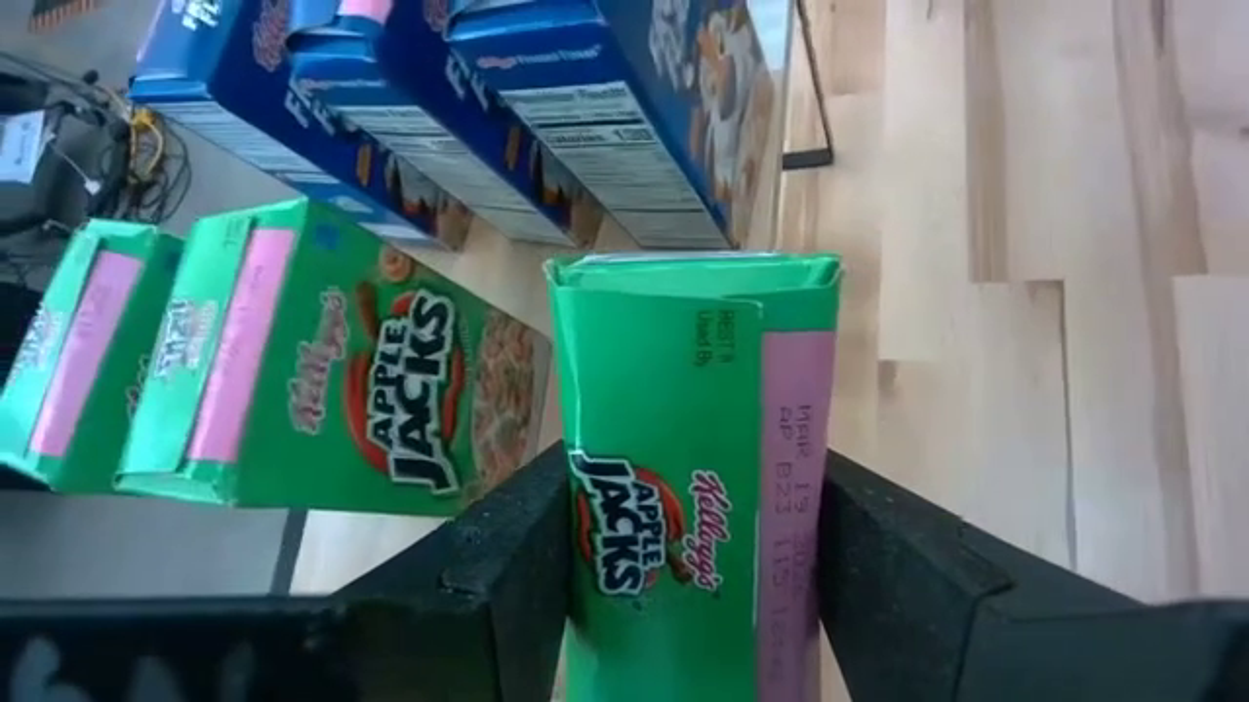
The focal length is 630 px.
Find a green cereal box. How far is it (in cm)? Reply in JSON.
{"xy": [344, 389], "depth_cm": 16.0}
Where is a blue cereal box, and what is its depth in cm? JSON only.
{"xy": [631, 77], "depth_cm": 14.5}
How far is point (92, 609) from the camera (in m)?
0.04
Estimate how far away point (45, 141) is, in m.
2.47
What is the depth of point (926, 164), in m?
0.36
